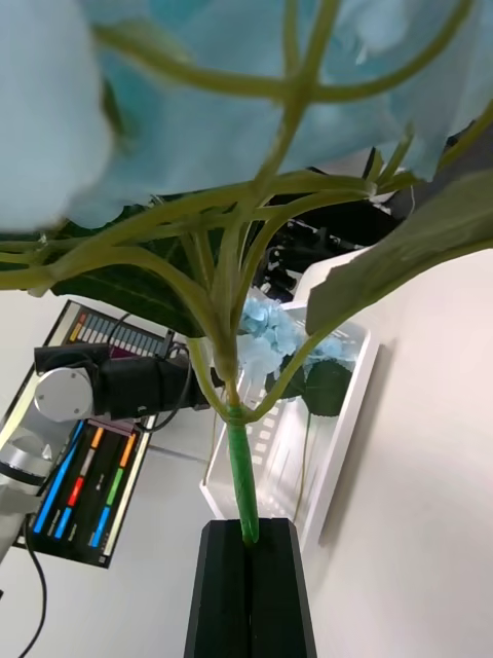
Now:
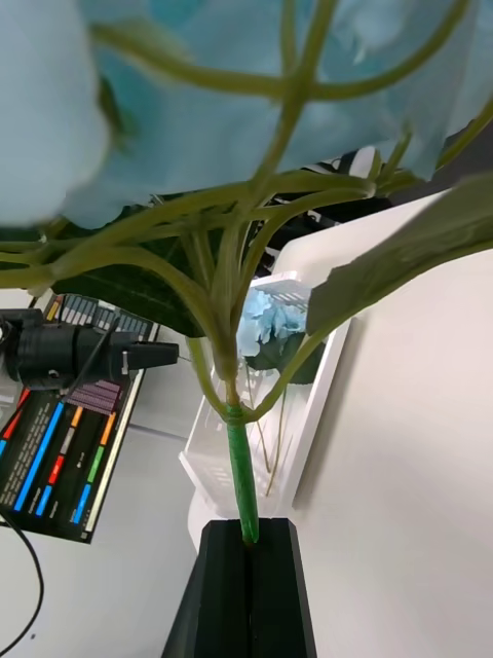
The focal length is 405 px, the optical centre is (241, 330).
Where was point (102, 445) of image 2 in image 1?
[121, 467]
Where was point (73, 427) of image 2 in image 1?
[93, 448]
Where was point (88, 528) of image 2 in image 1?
[106, 553]
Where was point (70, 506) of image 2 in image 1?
[89, 529]
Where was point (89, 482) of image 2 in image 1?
[108, 505]
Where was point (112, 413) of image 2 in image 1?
[132, 435]
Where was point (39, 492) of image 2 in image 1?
[59, 514]
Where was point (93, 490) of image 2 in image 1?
[112, 513]
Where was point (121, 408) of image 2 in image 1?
[141, 430]
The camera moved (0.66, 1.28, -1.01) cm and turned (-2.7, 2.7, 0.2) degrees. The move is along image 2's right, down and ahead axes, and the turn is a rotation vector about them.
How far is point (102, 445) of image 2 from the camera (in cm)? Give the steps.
Match in image 1: (121, 467)
Lens distortion: small
Without the rotation = (121, 467) rotated by (2.7, -2.7, -0.2) degrees = (102, 448)
Parallax in y = 448 - 445 = 3 px, too small to triangulate
Estimated depth ≈ 181.3 cm
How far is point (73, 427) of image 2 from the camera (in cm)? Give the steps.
Match in image 1: (93, 448)
Lens distortion: small
Without the rotation = (93, 448) rotated by (2.7, -2.7, -0.2) degrees = (73, 430)
Parallax in y = 430 - 427 = 3 px, too small to triangulate
Estimated depth ≈ 180.3 cm
